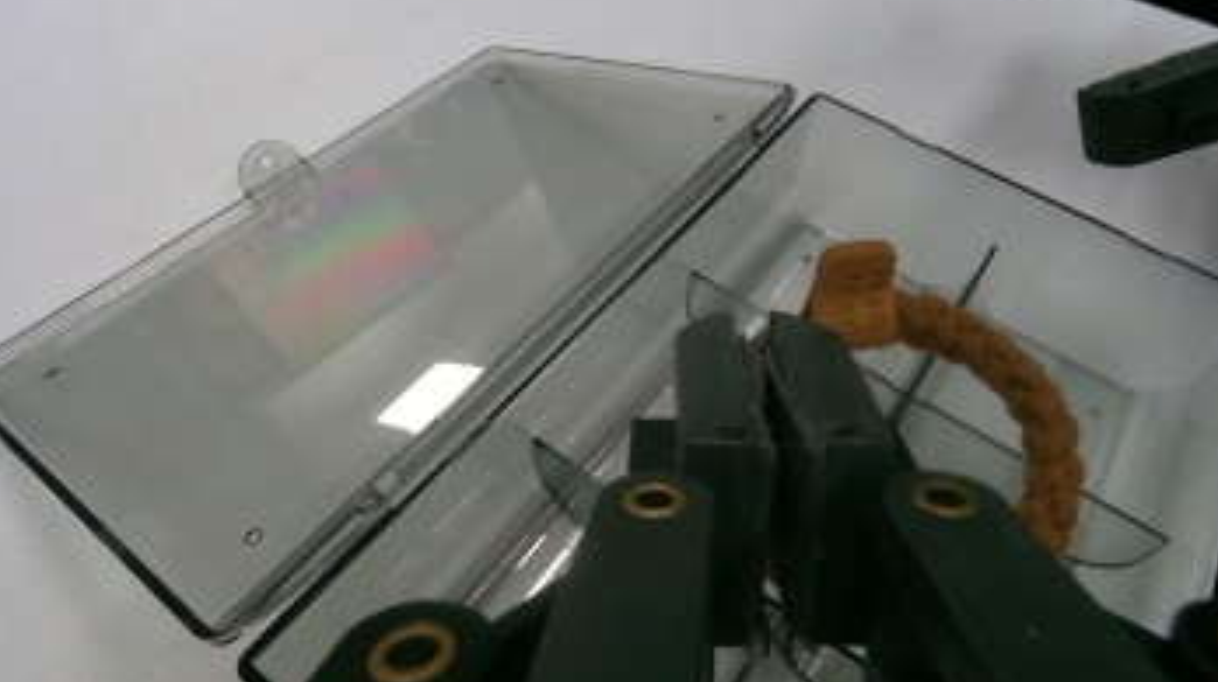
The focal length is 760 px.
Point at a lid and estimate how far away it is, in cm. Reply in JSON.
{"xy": [246, 396], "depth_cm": 18.3}
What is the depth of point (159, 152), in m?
0.230
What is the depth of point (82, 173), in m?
0.222
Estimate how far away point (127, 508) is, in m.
0.164
